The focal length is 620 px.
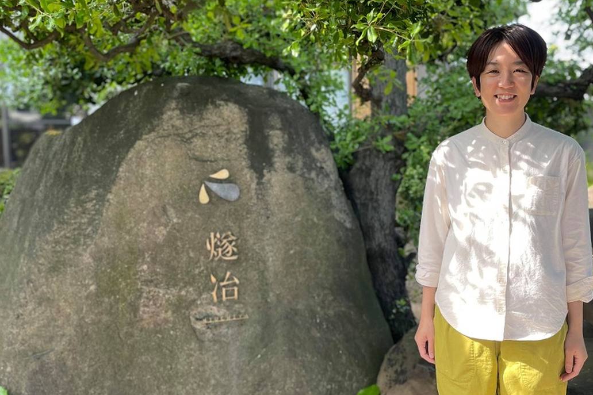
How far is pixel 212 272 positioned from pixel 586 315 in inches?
87.8

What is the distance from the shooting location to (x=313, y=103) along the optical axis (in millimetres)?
4464

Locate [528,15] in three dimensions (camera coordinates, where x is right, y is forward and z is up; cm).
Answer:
(179, 467, 140)

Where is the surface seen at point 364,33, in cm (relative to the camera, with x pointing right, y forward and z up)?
(30, 265, 71)

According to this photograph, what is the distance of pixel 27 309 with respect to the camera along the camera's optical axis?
3.42 metres

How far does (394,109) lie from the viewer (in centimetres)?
429

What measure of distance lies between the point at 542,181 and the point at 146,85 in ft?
8.09

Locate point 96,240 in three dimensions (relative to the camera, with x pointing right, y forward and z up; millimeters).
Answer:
(-1098, 3453, -238)

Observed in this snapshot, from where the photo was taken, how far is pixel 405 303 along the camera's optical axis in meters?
4.15

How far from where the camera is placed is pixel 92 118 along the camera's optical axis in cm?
370

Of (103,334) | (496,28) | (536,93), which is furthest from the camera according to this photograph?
(536,93)

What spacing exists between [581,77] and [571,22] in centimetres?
43

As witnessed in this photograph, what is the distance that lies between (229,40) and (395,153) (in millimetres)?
1377

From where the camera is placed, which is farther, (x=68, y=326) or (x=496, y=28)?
(x=68, y=326)

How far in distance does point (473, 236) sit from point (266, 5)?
10.3 feet

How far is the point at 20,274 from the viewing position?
3.46 m

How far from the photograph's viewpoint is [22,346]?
3392mm

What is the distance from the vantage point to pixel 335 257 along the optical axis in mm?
3669

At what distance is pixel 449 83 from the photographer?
433cm

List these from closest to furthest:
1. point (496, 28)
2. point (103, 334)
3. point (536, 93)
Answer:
1. point (496, 28)
2. point (103, 334)
3. point (536, 93)

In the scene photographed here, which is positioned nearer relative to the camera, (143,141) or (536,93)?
(143,141)

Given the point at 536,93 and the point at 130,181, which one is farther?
the point at 536,93

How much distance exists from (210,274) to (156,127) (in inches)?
35.2
